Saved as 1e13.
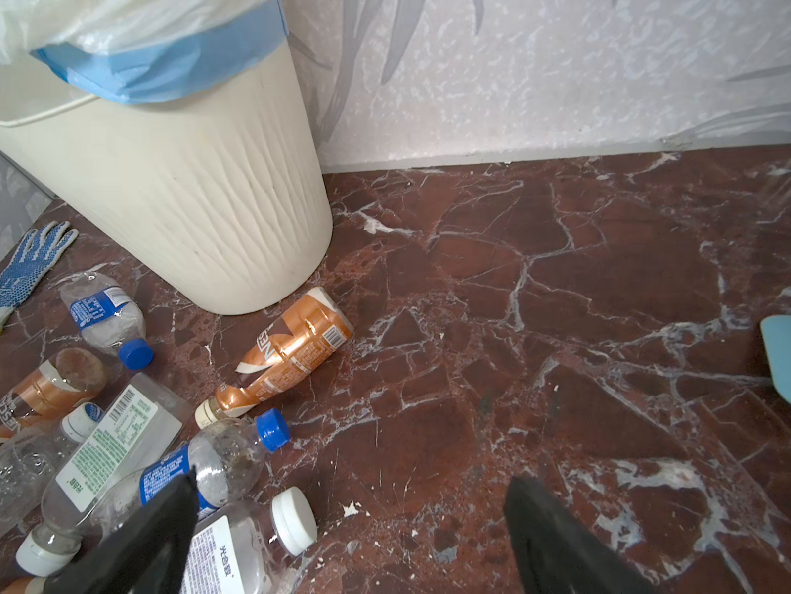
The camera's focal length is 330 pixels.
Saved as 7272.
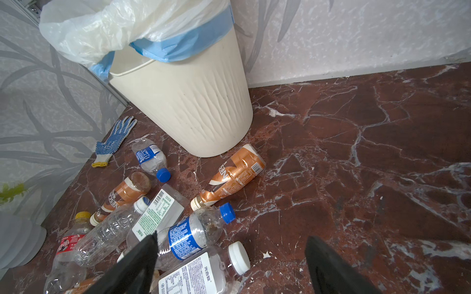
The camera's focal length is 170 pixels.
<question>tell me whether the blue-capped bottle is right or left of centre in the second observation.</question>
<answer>left</answer>
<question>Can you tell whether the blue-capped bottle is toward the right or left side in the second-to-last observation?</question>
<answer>left</answer>
